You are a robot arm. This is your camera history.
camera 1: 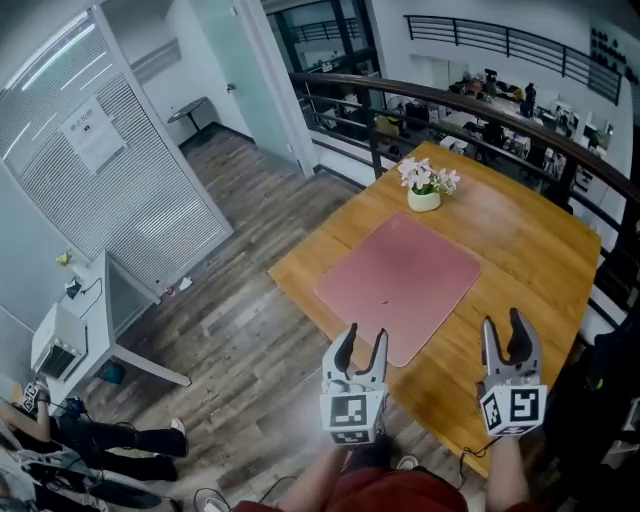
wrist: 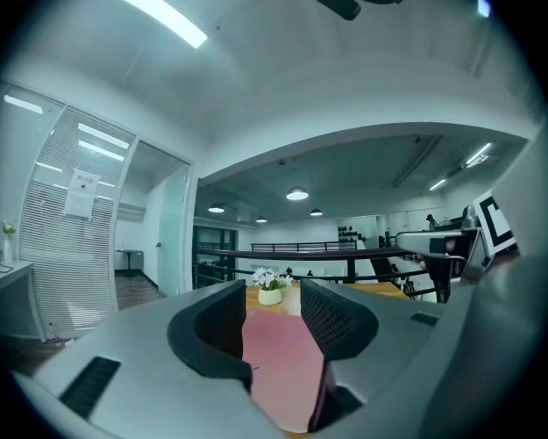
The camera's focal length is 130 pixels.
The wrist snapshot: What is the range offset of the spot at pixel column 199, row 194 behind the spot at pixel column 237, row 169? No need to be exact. 2.5 m
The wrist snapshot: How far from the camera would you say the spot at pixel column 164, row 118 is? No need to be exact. 1.4 m
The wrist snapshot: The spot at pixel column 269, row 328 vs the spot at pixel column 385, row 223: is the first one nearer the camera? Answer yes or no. yes
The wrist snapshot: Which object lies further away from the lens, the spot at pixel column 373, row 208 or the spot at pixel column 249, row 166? the spot at pixel column 373, row 208
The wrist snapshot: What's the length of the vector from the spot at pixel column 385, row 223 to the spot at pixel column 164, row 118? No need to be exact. 8.2 m
